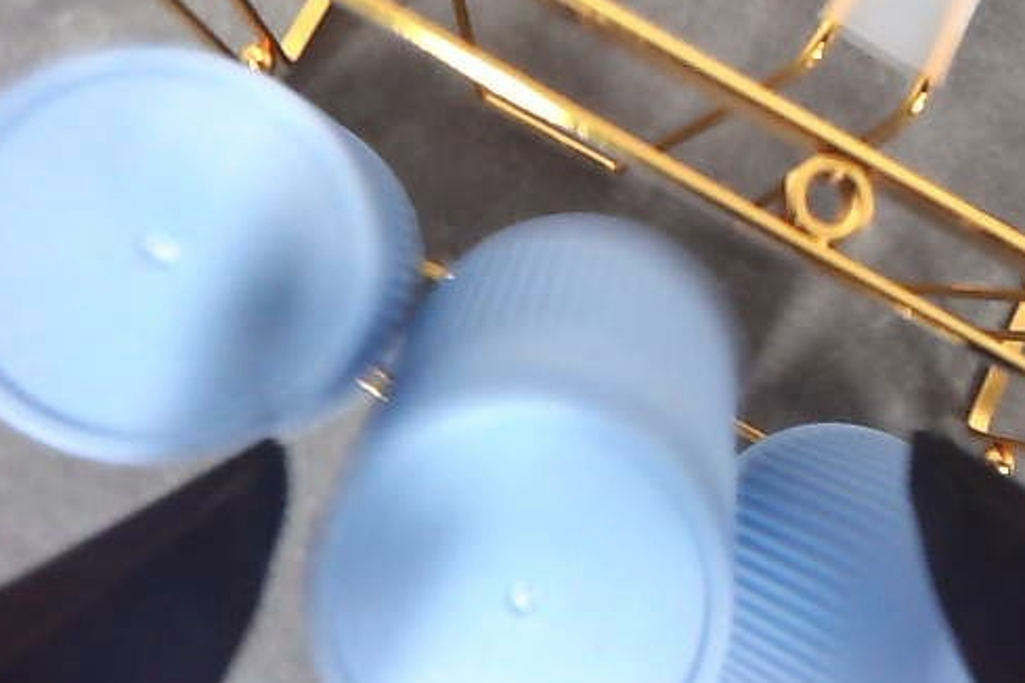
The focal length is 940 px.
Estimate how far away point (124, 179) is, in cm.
12.6
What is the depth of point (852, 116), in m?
0.29
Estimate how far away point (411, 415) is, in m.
0.12
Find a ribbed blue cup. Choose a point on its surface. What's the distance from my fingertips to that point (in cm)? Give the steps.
Where the fingertips would meet: pixel (607, 466), depth ≈ 12.3 cm
Ribbed blue cup: pixel (170, 258), depth ≈ 12.6 cm
Forward = object depth − fingertip depth = 12.6 − 12.3 = 0.3 cm
Right of the fingertips ≈ -5.8 cm
Down from the fingertips ≈ -2.7 cm
Distance = √(forward² + right² + down²) = √(0.3² + (-5.8)² + (-2.7)²) = 6.4 cm
